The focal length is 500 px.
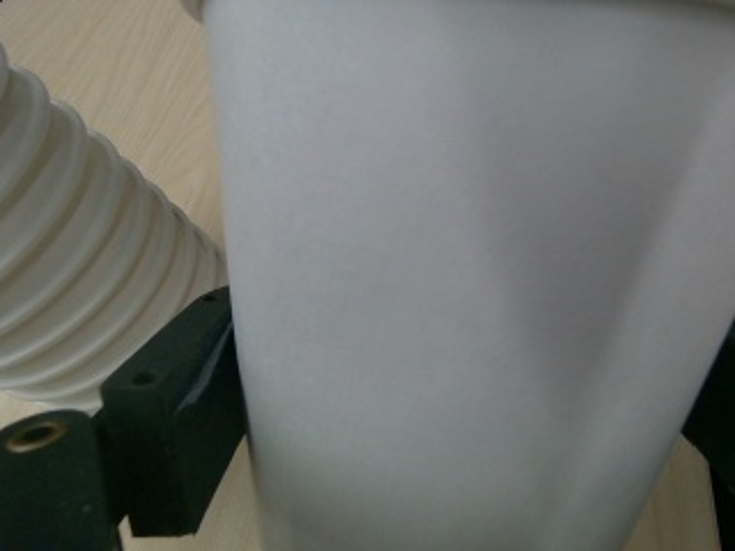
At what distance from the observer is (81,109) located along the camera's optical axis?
372 mm

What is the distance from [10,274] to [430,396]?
0.13 metres

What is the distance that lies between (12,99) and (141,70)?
26.7cm

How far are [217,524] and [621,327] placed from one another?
0.556 ft

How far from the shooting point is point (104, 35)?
0.43 metres

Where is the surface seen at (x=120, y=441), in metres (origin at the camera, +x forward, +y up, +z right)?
(0.067, -0.022, -0.032)

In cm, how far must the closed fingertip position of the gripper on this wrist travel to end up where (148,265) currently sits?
11.2

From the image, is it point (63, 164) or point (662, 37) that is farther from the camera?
point (63, 164)

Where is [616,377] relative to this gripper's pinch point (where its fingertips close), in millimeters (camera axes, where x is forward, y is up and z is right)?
(-58, -4, 9)

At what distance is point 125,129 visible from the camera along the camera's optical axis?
338 millimetres

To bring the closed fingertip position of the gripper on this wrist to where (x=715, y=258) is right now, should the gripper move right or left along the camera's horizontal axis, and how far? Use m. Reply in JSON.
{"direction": "right", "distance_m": 0.019}

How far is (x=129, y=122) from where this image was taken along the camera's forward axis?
1.121 ft

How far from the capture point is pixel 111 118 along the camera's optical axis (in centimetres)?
35.1

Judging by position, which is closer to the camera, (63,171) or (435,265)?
(435,265)

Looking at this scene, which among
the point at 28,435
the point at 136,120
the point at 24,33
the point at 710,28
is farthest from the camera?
the point at 24,33

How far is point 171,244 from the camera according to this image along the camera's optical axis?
0.620ft

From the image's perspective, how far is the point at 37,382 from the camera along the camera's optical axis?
6.65 inches

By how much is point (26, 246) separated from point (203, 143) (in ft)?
0.58

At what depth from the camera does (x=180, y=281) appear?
18.8 cm

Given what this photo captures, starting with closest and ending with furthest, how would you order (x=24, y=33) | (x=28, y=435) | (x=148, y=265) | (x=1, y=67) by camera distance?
(x=28, y=435), (x=1, y=67), (x=148, y=265), (x=24, y=33)

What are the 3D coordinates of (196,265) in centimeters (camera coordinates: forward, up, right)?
(20.1, 0.4, -6.6)

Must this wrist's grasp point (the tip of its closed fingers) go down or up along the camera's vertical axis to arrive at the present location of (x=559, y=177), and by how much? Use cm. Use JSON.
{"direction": "up", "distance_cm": 1.7}

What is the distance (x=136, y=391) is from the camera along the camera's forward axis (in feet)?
0.21

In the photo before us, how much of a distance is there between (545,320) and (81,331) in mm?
154

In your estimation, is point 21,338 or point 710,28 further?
point 21,338

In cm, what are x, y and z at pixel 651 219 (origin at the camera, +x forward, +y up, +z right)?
(4.8, 0.6, 2.9)

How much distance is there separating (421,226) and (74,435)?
1.98 inches
